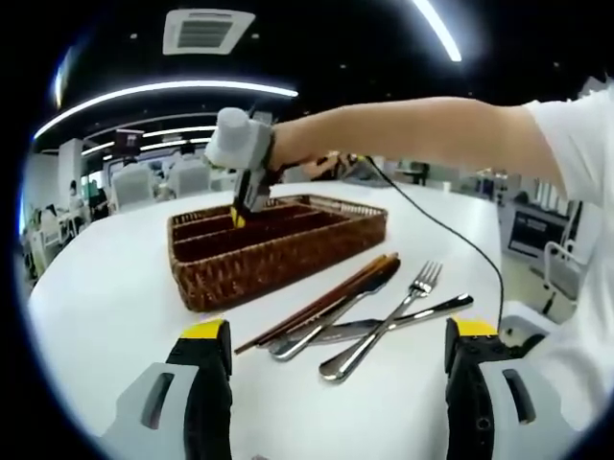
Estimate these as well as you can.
(1) Say the depth of the point at (318, 262). Measure in centimetres. Format: JSON
Solution: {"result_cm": 25.3}
(2) Say the depth of the point at (162, 152). Measure in centimetres. Format: JSON
Solution: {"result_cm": 265.3}
(3) Say the depth of the point at (206, 98). Measure in centimetres. Format: JSON
Solution: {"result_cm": 254.2}
(4) Say the depth of the point at (214, 220). Measure in centimetres. Format: JSON
Solution: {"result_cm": 29.5}
(5) Say the depth of the point at (227, 120). Measure in centimetres. Format: JSON
Solution: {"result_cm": 17.8}
(6) Say the depth of the point at (436, 301). Measure in centimetres. Format: JSON
Solution: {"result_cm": 18.7}
(7) is the camera less than 20 cm away from the point at (404, 264)
Format: JSON
Solution: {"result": false}
(8) How much distance lies between the point at (162, 152) and the point at (404, 264), point to point (centimetres)? Format: JSON
Solution: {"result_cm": 434.5}
